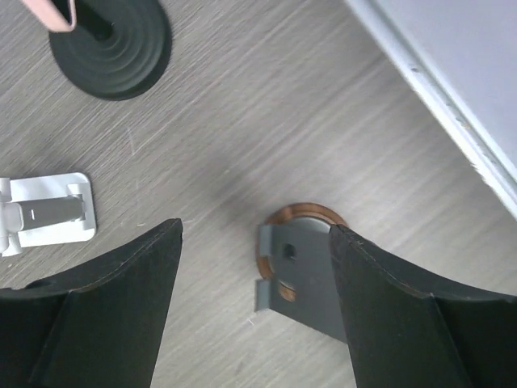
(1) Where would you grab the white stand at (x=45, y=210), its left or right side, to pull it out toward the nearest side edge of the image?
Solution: left
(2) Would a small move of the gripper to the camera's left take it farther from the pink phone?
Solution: no
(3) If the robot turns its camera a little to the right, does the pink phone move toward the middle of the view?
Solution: no
